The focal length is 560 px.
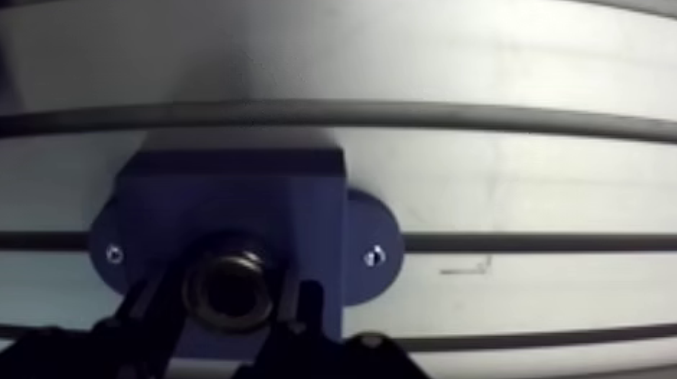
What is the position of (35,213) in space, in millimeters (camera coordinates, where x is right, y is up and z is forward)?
(-122, -8, 198)

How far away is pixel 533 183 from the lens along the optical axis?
0.655 ft

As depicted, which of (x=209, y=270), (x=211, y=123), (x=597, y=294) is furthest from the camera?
(x=597, y=294)

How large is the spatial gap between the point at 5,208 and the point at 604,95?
0.781 feet

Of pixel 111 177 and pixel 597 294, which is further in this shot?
pixel 597 294

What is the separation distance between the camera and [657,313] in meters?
0.227

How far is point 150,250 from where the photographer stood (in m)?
0.176

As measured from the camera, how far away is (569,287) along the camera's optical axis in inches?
8.62

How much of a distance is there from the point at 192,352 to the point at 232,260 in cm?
4.8

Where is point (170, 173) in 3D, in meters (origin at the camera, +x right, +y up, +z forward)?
(-0.053, 0.005, 0.169)

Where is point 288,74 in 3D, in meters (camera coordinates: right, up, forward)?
(-0.016, 0.038, 0.181)

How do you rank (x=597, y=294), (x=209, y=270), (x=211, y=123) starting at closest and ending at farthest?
1. (x=209, y=270)
2. (x=211, y=123)
3. (x=597, y=294)

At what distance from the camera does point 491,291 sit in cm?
21.8

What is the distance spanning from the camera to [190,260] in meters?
0.172

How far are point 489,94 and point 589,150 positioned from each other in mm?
48

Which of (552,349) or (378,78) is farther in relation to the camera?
(552,349)

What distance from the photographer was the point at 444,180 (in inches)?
7.80

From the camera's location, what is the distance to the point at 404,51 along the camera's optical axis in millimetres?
179

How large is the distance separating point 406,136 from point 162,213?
87 mm

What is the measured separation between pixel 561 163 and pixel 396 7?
0.084 meters

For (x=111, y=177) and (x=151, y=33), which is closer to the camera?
(x=151, y=33)

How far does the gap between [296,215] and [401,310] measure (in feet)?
0.239

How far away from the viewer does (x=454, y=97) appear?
0.608 ft
